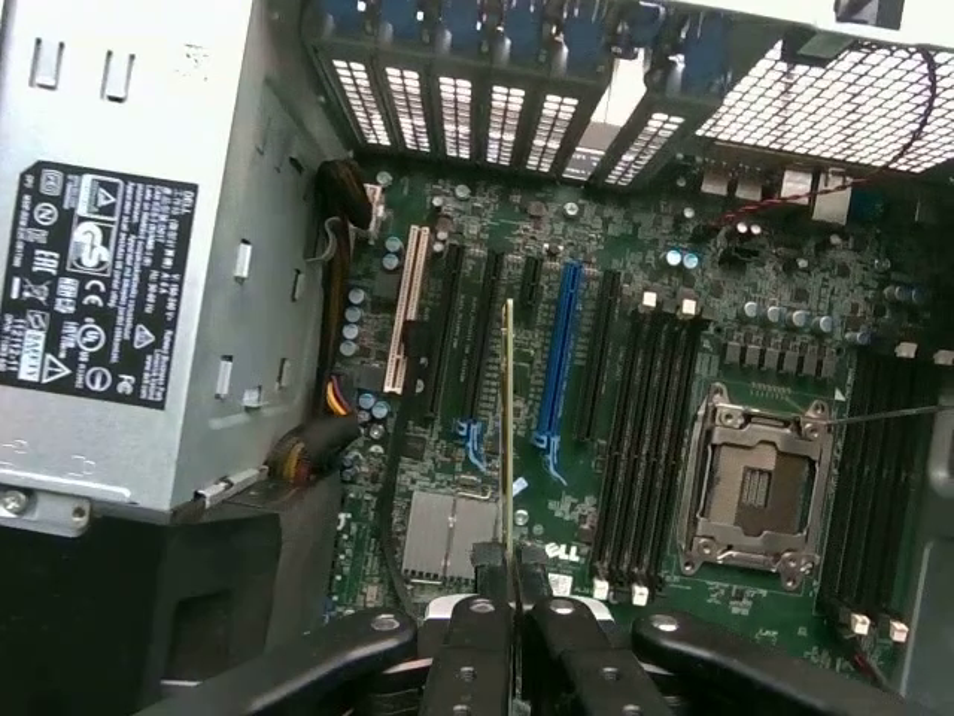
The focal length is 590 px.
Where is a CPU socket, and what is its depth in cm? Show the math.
Location: (756, 466)
Opposite edges: (744, 566), (768, 412)
Size in the image = sqrt((768 - 744)^2 + (566 - 412)^2) = 156 px
Real size: about 8.2 cm
Depth = focal length * real size / size in the image = 590 * 8.2 / 156 = 31.0 cm
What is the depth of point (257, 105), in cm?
18.0
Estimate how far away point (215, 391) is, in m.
0.185
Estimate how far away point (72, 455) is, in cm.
16.5
